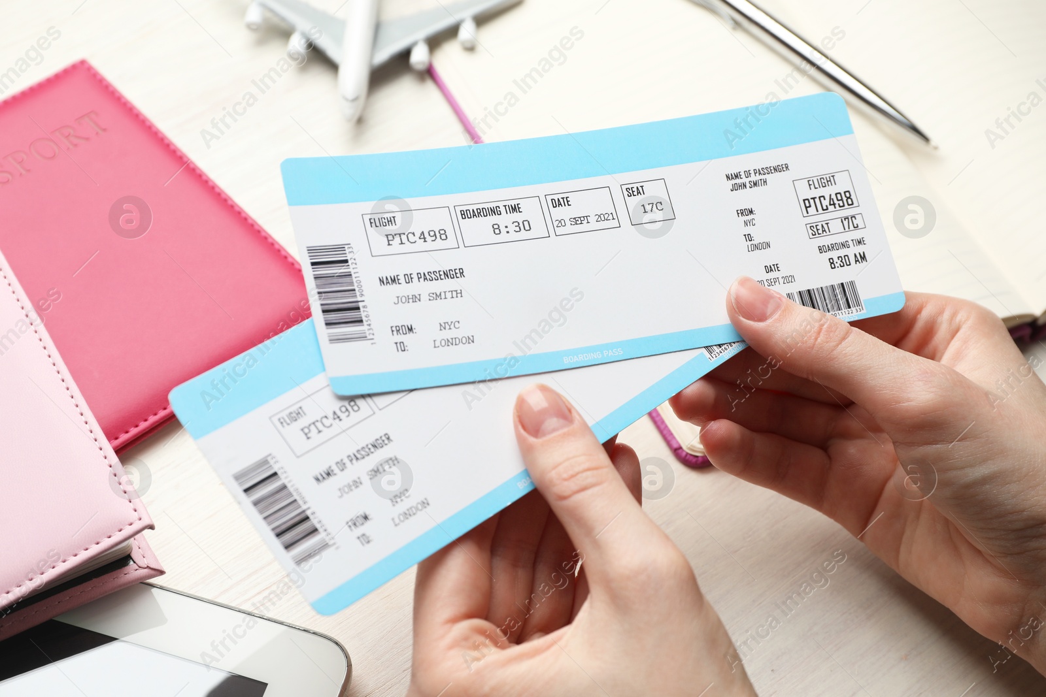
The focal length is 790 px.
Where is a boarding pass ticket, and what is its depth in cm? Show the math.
Position in the image: (584, 243)
Edge pixels: (308, 281), (873, 202)
Apparent span = √((873 - 308)² + (281 - 202)²) = 570 px
Physical span ≈ 18.2 cm
Depth = focal length · physical span / apparent span = 790 · 18.2 / 570 = 25.2 cm
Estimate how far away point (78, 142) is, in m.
0.330
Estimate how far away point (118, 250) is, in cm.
31.1
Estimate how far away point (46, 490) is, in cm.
25.1
